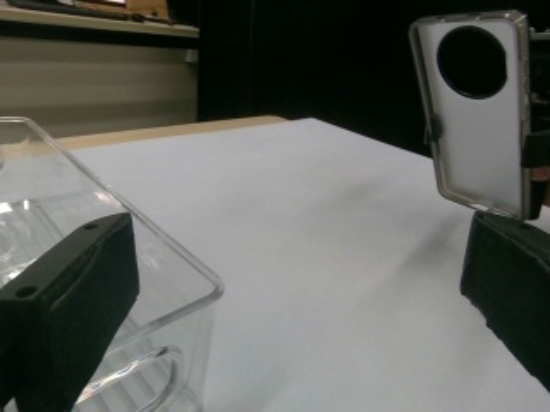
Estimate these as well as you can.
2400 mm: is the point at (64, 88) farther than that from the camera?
No.
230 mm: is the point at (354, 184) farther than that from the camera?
Yes.
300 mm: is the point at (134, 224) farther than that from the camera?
No.
